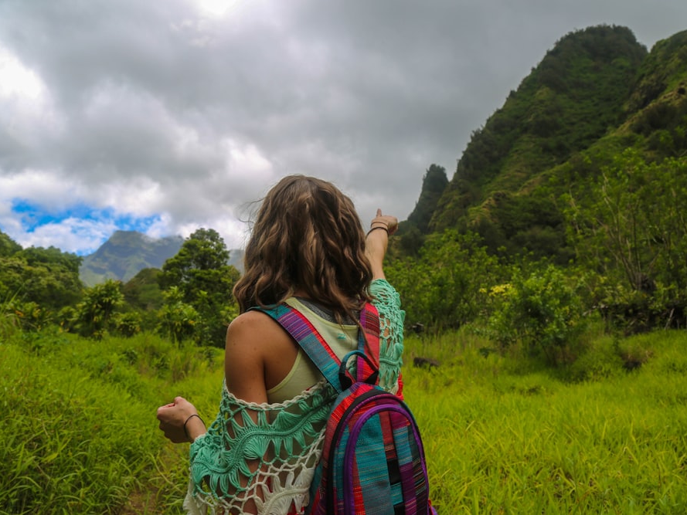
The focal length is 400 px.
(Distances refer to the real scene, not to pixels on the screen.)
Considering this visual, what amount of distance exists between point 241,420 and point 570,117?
5603 cm

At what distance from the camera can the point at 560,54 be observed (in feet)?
189

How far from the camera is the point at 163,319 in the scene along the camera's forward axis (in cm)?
744

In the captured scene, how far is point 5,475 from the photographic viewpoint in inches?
82.3

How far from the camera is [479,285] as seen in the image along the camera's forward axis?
8.44 meters

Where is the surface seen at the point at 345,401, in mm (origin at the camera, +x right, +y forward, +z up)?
(5, 851, -312)

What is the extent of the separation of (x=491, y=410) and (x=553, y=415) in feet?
1.60

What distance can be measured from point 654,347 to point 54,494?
6.04m

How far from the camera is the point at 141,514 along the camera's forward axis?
2.43 meters

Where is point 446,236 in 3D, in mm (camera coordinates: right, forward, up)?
(2362, 9066, 477)

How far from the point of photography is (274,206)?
111 cm

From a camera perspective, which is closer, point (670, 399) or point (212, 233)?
point (670, 399)

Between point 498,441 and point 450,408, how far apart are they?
0.87 metres

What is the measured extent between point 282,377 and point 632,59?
73.6m

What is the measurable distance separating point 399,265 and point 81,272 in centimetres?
3255

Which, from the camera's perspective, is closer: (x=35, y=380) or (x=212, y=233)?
(x=35, y=380)

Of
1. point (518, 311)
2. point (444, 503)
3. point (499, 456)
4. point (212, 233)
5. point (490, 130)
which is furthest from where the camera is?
point (490, 130)

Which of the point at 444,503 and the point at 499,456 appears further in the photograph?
the point at 499,456

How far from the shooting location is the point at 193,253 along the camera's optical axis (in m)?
21.1

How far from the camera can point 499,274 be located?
368 inches

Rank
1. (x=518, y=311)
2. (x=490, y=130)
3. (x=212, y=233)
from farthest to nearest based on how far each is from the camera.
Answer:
(x=490, y=130) > (x=212, y=233) > (x=518, y=311)

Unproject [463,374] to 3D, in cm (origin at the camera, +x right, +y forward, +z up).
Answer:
(154, 508, -151)

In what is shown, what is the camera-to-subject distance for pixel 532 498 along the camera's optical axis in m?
2.04
